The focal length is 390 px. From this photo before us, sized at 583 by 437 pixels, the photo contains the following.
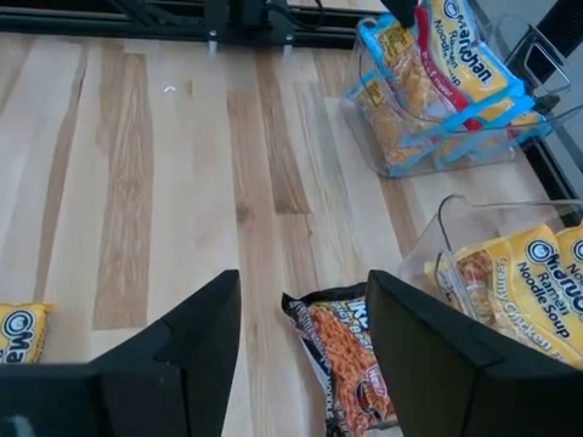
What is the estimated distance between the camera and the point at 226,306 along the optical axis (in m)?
0.081

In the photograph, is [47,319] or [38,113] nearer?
[47,319]

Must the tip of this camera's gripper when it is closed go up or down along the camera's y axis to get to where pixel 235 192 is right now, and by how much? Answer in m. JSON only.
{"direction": "up", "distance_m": 0.048}

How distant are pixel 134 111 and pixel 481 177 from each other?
1.483ft

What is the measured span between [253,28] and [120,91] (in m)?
0.213

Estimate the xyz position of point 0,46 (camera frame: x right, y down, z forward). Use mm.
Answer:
(-375, -222, 480)

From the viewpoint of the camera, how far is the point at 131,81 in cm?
49.3

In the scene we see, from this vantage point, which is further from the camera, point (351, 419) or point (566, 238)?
point (566, 238)

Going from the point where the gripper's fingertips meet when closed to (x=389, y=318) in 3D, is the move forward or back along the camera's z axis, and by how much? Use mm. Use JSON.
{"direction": "back", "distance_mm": 20}

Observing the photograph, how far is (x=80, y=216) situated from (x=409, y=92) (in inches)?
14.76

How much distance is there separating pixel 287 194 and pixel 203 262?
4.98 inches

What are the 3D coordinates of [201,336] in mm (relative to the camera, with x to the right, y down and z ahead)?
(-15, 20, 66)

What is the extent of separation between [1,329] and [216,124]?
0.311 metres

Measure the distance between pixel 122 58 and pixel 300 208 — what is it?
1.044 feet

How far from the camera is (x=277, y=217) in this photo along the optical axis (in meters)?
0.433

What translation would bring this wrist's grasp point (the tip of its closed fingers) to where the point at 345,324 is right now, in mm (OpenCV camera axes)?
(41, 72, 229)

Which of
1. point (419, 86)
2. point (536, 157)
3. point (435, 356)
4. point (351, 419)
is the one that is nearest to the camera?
point (435, 356)

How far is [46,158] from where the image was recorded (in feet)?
1.350

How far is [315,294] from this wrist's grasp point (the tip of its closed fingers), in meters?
0.269

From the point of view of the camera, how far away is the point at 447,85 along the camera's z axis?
0.428m

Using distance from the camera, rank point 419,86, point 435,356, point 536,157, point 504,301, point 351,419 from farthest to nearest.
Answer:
point 536,157, point 419,86, point 504,301, point 351,419, point 435,356

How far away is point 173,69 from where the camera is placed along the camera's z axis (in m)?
0.519

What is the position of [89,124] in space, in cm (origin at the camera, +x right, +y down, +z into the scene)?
(-23.8, -11.1, 44.6)

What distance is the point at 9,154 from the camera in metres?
0.404

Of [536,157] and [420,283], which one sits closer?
[420,283]

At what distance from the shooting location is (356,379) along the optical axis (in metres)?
0.305

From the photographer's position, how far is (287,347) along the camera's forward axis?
1.176 feet
